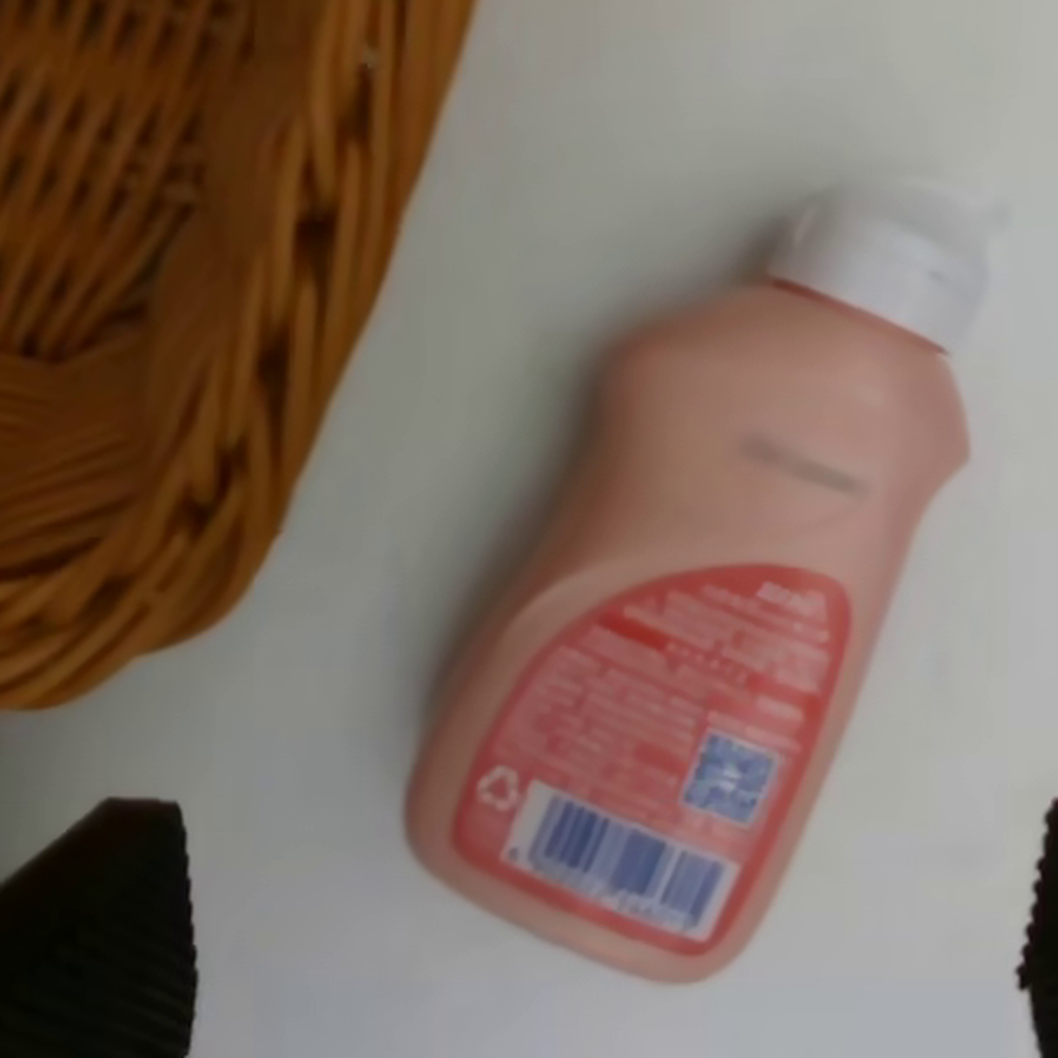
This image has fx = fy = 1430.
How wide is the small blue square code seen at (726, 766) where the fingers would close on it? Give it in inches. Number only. 0.4
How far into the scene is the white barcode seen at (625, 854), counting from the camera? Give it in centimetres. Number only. 18.3
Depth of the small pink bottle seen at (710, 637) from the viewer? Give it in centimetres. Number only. 18.0
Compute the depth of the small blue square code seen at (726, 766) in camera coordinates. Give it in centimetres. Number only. 18.2
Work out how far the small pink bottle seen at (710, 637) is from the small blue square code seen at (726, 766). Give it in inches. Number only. 0.7
